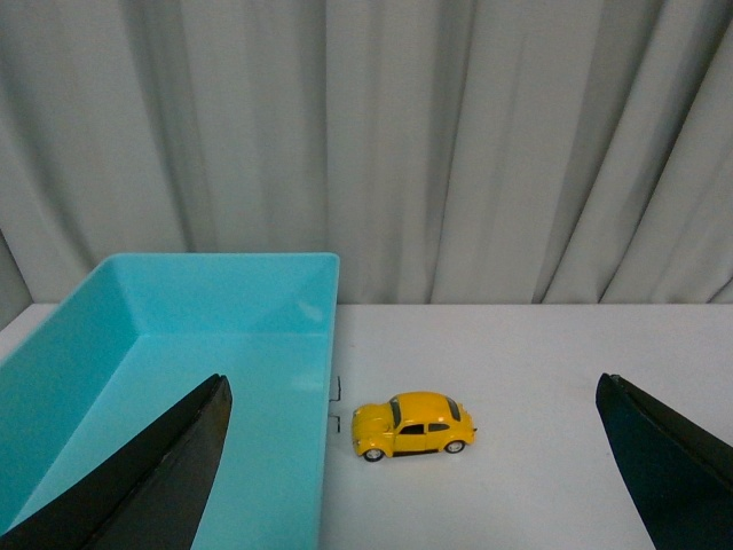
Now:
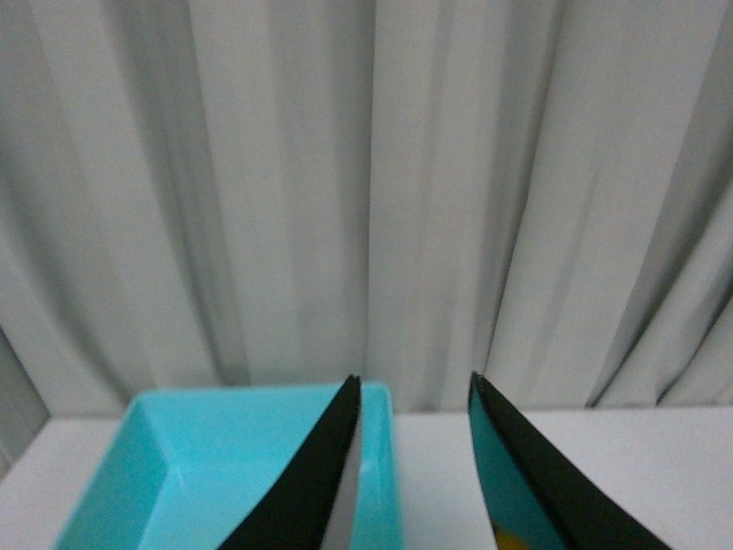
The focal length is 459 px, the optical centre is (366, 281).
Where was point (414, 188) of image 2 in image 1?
[359, 54]
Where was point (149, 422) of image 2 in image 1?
[121, 284]
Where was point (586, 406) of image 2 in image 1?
[534, 300]
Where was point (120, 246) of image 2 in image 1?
[95, 107]
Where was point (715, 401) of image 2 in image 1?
[649, 296]
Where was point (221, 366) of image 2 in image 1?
[190, 243]
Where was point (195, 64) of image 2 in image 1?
out of view
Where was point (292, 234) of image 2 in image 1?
[252, 100]
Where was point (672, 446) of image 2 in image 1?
[607, 330]
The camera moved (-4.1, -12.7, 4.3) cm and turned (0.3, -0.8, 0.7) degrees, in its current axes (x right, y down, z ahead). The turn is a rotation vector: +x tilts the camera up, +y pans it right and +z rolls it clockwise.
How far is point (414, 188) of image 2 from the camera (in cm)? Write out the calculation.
Same point in image 1: (359, 54)
Lens distortion: small
With the camera's turn undone = (359, 54) rotated by (-0.3, 0.8, -0.7) degrees = (363, 57)
Parallax in y = 57 − 188 = -131 px
Pixels from centre = 57 − 281 = -224 px
Depth = (focal length × move down − pixels from centre × move ahead) ÷ parallax = (459 × (-12.7) − (-224) × 4.3) ÷ (-131) = (-5829.3 − (-963.2)) ÷ (-131) = -4866.1 ÷ (-131) = 37.1 cm
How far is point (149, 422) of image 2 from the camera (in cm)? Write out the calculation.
Same point in image 1: (121, 284)
Lens distortion: small
With the camera's turn undone = (121, 284) rotated by (-0.3, 0.8, -0.7) degrees = (129, 289)
Parallax in y = 289 − 422 = -133 px
Pixels from centre = 289 − 281 = 8 px
Depth = (focal length × move down − pixels from centre × move ahead) ÷ parallax = (459 × (-12.7) − 8 × 4.3) ÷ (-133) = (-5829.3 − 34.4) ÷ (-133) = -5863.7 ÷ (-133) = 44.1 cm
